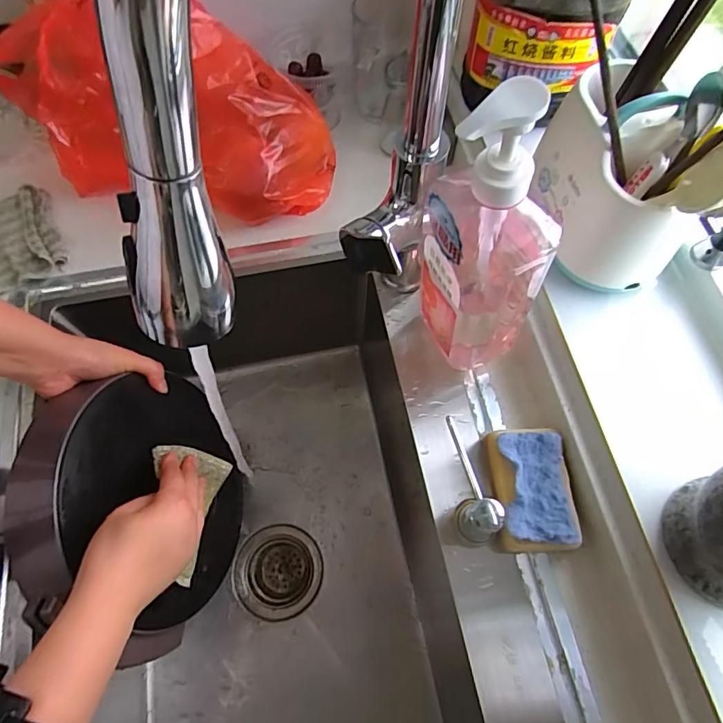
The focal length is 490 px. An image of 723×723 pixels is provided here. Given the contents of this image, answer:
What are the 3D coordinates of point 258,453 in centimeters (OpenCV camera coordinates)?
(-14.4, 12.9, 68.6)

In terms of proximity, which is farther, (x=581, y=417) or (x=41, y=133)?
(x=41, y=133)

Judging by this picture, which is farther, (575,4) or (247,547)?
(247,547)

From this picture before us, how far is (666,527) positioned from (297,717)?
0.46 metres

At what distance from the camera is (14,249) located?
1.822 ft

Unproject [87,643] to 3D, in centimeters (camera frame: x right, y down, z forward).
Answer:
(-18.2, 18.7, 32.6)

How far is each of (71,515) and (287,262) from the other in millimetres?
328

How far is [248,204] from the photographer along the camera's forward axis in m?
0.54

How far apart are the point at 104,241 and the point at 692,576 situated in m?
0.66

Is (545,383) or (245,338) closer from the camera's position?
(545,383)

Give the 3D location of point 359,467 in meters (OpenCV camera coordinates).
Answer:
(-0.002, 0.145, 0.669)

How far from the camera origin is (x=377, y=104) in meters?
0.63

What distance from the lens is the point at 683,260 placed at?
0.44m

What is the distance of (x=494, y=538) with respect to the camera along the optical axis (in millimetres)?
432

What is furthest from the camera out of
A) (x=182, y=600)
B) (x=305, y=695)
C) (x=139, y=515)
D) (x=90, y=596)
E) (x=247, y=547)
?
(x=247, y=547)

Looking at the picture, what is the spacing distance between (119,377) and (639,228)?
492mm

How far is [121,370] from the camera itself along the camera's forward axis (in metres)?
0.50

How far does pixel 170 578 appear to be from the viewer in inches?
15.24

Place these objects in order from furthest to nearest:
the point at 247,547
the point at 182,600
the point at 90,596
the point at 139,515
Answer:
the point at 247,547 > the point at 182,600 > the point at 139,515 > the point at 90,596

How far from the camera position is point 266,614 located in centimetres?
61.1

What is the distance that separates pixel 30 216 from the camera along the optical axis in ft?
1.89

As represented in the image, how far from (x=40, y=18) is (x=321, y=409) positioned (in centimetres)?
53.3

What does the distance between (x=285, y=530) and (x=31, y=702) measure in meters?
0.37
